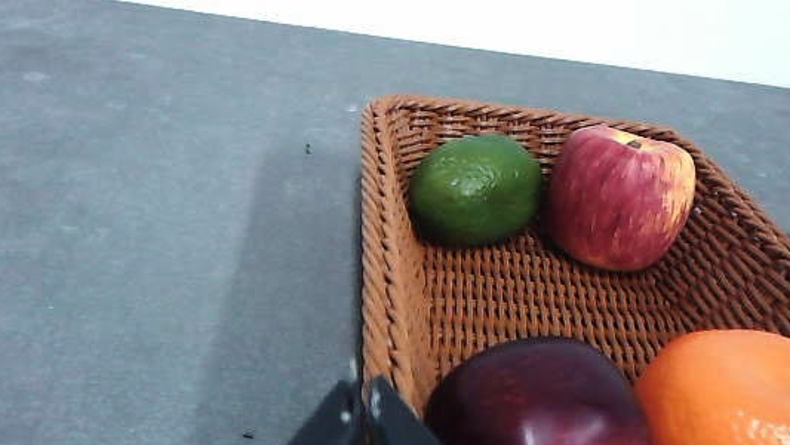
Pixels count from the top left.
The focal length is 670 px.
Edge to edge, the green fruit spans 7.0 centimeters.
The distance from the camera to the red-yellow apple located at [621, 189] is 32.8 centimeters.
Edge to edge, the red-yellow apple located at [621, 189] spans 6.9 centimeters.
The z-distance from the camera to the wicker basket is 32.3 centimeters.
